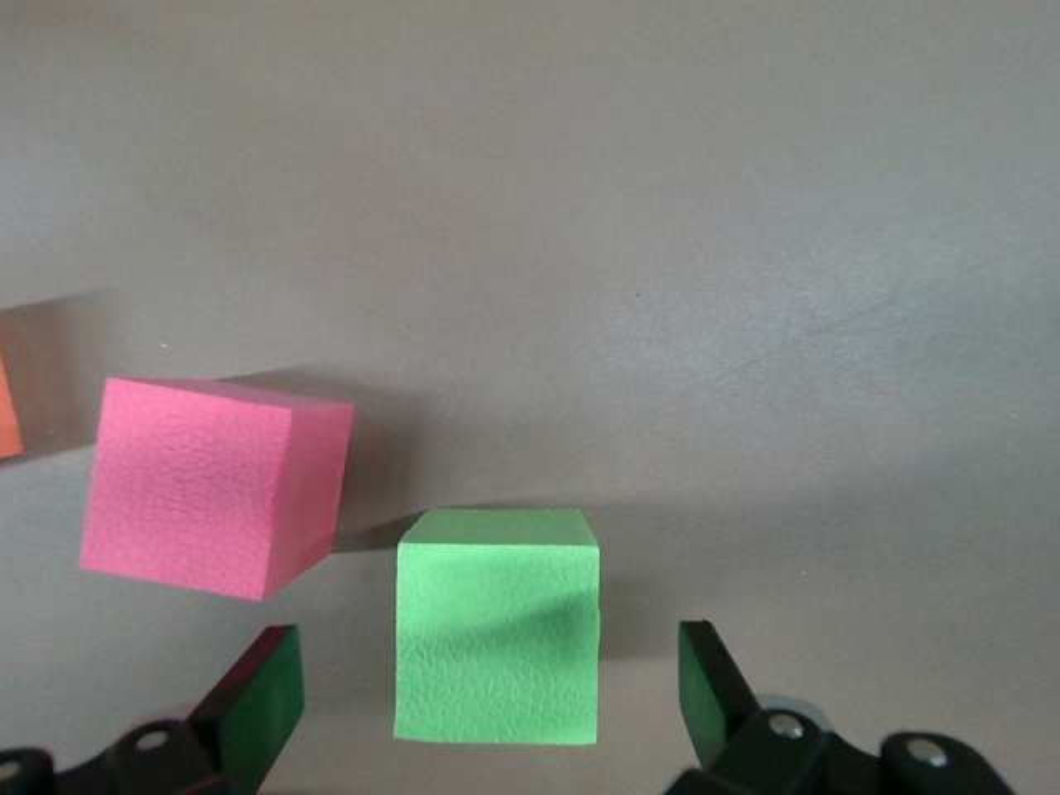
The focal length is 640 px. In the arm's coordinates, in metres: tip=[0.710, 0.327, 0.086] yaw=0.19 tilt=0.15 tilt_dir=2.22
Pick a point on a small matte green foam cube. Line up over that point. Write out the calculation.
Small matte green foam cube: pixel (494, 626)
Going straight down, the gripper lands at: (502, 602)
Gap right in the image ≈ -0.003 m
Gap up in the image ≈ -0.007 m
Image right, in the arm's axes = (cos(yaw), sin(yaw)) = (cos(0.19), sin(0.19)) = (0.982, 0.189)
Image up, in the arm's axes = (-sin(yaw), cos(yaw)) = (-0.189, 0.982)
Move = gap right × image right + gap up × image up = -0.003 × (0.982, 0.189) + (-0.007) × (-0.189, 0.982) = (-0.002, -0.007) m
Goal = tip + move = (0.710, 0.327) + (-0.002, -0.007) = (0.708, 0.320) m
Length of the move = √((-0.002)² + (-0.007)²) = 0.007 m
Lined up to begin with (within 0.02 m)? 0.007 < 0.02, so yes
